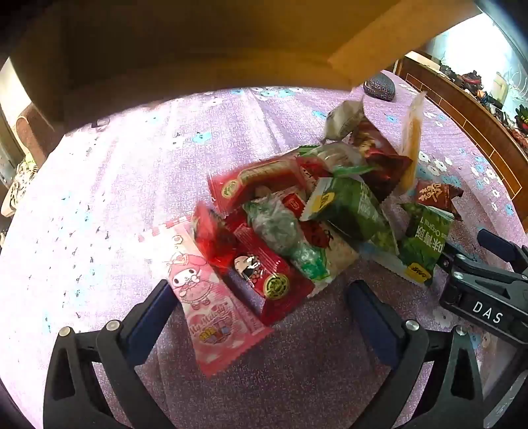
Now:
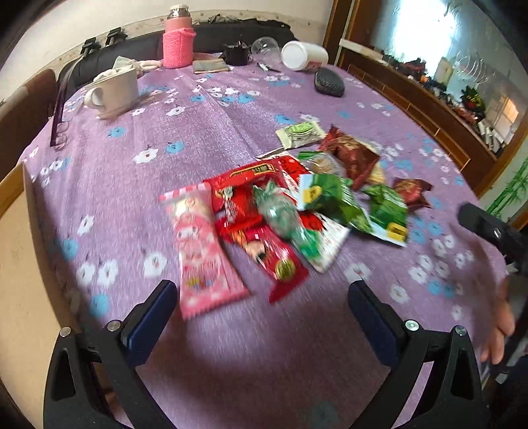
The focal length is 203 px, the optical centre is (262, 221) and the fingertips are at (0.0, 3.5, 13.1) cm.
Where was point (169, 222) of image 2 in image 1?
[176, 209]
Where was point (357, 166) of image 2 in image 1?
[384, 171]
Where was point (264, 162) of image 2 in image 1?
[282, 159]
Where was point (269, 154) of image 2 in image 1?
[294, 150]
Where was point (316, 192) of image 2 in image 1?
[328, 199]
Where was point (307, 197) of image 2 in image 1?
[317, 205]
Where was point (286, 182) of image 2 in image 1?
[306, 183]
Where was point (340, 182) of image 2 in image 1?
[359, 189]
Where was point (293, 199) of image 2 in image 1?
[302, 205]
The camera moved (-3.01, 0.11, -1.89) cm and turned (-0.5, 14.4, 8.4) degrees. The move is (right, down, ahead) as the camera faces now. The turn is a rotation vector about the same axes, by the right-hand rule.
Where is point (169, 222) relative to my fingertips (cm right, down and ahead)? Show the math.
Match in image 1: (176, 209)
Lens distortion: small
With the camera's turn undone = (176, 209) rotated by (0.5, -14.4, -8.4) degrees = (106, 224)
Shift in x = 106 - 169 = -63 px
Pixels from centre = 106 - 262 = -156 px
Depth = (focal length · move right - pixels from centre · move ahead) / shift = (203 · (-3.01) - (-156) · (-1.89)) / (-63) = (-611.03 - 294.84) / (-63) = -905.87 / (-63) = 14.4 cm
Right of the camera ≈ -7.1 cm
Down from the camera ≈ 0.0 cm
From the fingertips = (right, down, depth) - fingertips = (-7.1, 0.0, 14.4) - (0.0, 3.5, 13.1) = (-7.1, -3.5, 1.3) cm
Between the fingers? no
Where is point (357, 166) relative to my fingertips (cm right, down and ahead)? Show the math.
Match in image 1: (384, 171)
Lens distortion: too large to triangulate
Depth by eye ≈ 18.1 cm
Right of the camera ≈ 9.4 cm
Down from the camera ≈ -5.5 cm
From the fingertips = (right, down, depth) - fingertips = (9.4, -5.5, 18.1) - (0.0, 3.5, 13.1) = (9.4, -9.0, 5.0) cm
Between the fingers? no
